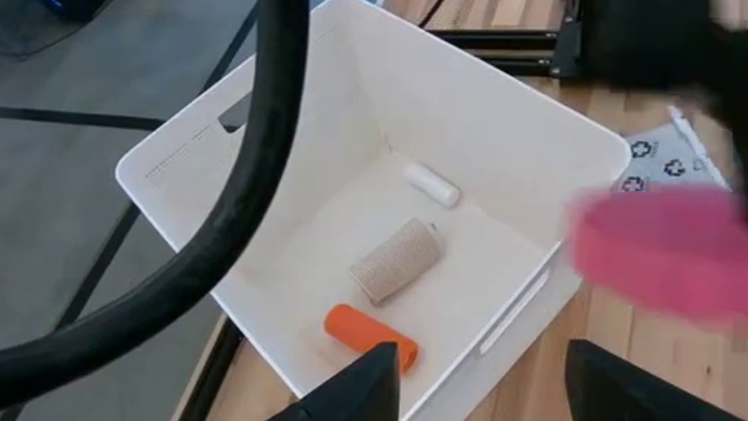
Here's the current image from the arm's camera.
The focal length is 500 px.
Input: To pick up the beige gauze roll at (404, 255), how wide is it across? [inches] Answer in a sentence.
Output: The estimated width of the beige gauze roll at (404, 255) is 2.2 in.
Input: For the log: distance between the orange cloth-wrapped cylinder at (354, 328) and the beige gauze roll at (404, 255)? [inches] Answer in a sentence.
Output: The vector from the orange cloth-wrapped cylinder at (354, 328) to the beige gauze roll at (404, 255) has a length of 3.9 in.
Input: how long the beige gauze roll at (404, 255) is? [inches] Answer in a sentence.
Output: Measured along its longest side, the beige gauze roll at (404, 255) is about 4.2 in.
